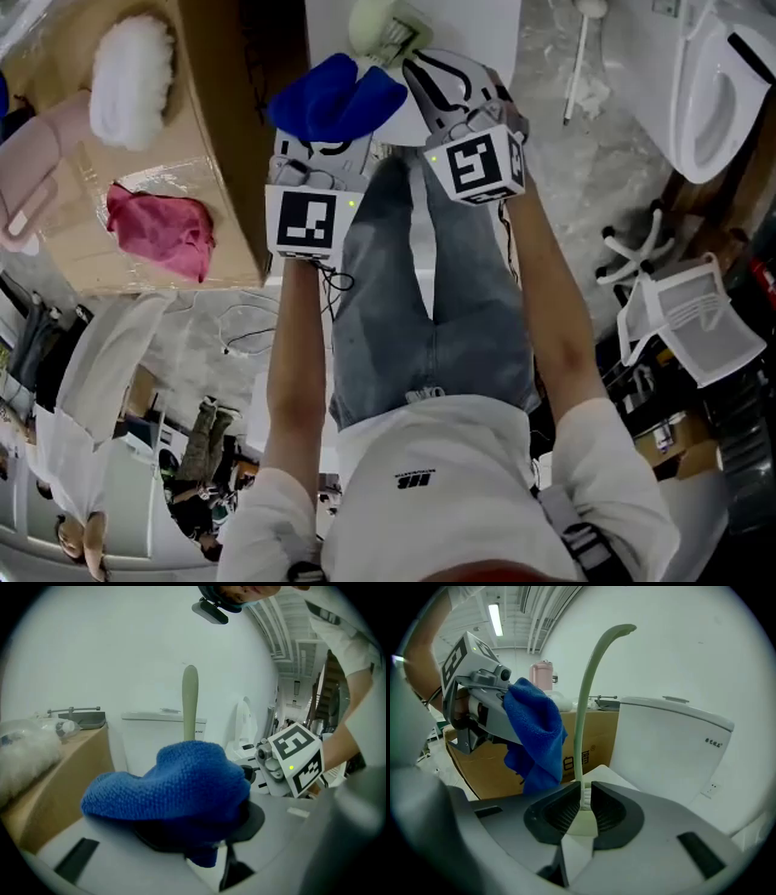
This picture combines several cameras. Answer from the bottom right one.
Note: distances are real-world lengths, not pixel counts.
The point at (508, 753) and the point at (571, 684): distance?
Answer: approximately 122.3cm
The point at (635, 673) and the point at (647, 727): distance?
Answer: approximately 40.4cm
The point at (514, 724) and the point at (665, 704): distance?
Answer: approximately 31.6cm
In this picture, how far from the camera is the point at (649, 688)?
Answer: approximately 38.6cm
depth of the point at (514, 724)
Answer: approximately 6.8cm
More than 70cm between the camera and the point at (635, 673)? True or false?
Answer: false
